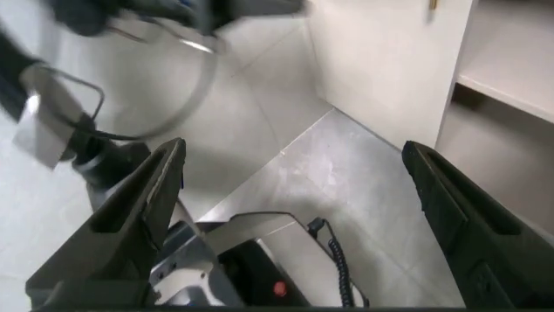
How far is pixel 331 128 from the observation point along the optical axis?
3.358 ft

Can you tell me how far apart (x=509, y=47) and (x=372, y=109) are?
0.28 metres

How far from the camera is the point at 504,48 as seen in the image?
0.51 metres

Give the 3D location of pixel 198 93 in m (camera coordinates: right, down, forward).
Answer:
(-0.202, -0.160, 0.730)

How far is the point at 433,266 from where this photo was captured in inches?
28.64

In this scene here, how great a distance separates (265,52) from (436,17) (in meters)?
0.43

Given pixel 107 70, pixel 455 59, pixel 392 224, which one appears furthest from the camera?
pixel 392 224

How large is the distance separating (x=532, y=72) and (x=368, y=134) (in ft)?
1.67

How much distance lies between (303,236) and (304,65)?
0.48 m

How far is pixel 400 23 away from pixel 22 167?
0.76 meters

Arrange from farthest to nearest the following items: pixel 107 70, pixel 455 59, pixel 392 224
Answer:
1. pixel 392 224
2. pixel 107 70
3. pixel 455 59

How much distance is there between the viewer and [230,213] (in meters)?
1.00

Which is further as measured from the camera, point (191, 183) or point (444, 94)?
point (191, 183)

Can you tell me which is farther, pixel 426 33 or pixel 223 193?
pixel 223 193

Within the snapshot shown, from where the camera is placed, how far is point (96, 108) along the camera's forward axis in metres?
0.61

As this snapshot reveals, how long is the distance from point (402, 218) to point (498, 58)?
18.37 inches

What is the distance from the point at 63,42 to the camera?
51.4cm

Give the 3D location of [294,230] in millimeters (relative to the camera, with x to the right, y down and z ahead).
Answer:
(38, 165, 633)

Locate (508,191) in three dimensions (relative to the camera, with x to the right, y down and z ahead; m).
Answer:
(0.511, 0.079, 0.626)

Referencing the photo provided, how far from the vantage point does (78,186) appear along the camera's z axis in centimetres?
64.8

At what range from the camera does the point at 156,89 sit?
0.66 metres

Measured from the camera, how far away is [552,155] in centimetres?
63.4
